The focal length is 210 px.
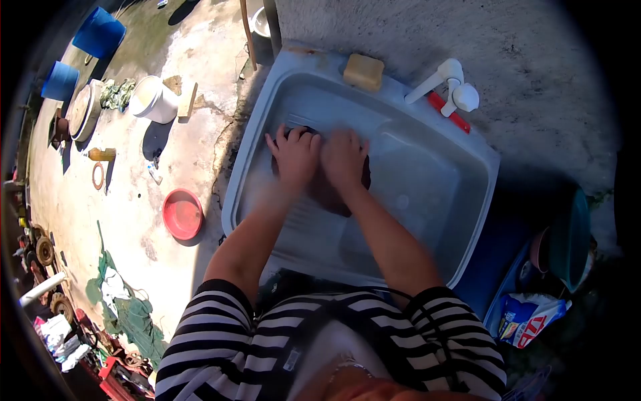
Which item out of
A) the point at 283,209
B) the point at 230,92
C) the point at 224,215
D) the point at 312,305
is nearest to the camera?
the point at 312,305

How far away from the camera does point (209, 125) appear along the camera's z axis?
1419 millimetres

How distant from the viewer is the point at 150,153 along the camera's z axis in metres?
1.36

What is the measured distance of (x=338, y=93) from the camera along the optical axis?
20.79 inches

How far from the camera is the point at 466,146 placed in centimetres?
52.2

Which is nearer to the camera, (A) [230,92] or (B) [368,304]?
(B) [368,304]

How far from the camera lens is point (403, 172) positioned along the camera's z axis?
28.25 inches

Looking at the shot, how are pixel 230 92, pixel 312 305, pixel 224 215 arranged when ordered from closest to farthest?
pixel 312 305
pixel 224 215
pixel 230 92

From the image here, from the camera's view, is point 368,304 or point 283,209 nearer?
point 368,304

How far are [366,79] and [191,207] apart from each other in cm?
159.4

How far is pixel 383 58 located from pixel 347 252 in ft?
1.67

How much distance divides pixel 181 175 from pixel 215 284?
179.4 cm

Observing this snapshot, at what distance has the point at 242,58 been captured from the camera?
4.383 feet

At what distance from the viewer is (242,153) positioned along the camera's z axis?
1.529 ft

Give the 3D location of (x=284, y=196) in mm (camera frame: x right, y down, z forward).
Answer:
(-64, -4, 400)

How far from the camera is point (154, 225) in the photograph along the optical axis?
58.89 inches

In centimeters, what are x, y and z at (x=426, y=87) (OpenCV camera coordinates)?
(24.4, -24.8, 36.1)

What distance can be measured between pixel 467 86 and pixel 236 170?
0.50m

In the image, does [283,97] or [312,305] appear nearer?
[312,305]

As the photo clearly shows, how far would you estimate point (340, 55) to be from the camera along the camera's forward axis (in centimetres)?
42.7

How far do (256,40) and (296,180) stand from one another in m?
1.63

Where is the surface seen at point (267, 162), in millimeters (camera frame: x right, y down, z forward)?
(-127, -92, 509)

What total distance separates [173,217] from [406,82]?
1.82 meters
